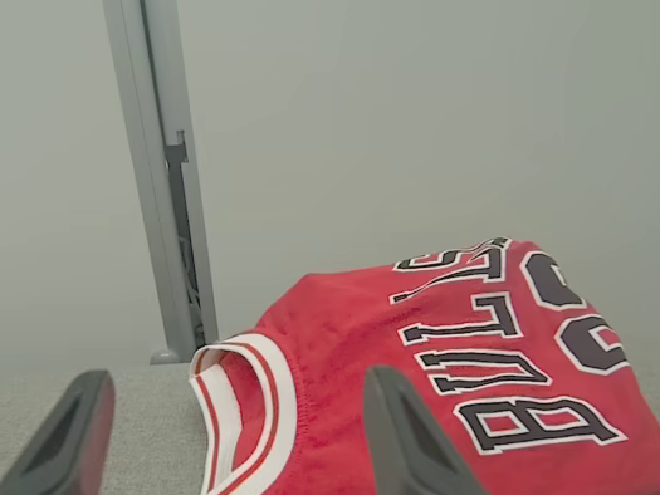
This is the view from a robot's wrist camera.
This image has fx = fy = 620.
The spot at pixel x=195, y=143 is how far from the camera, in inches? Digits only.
26.6
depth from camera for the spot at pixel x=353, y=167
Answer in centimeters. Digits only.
70.7
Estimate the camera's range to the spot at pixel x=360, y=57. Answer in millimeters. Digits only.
666
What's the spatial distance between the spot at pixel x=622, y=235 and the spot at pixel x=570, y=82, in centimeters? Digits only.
19.4
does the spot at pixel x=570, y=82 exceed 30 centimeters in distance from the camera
yep
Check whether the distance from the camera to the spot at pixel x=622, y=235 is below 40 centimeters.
nope
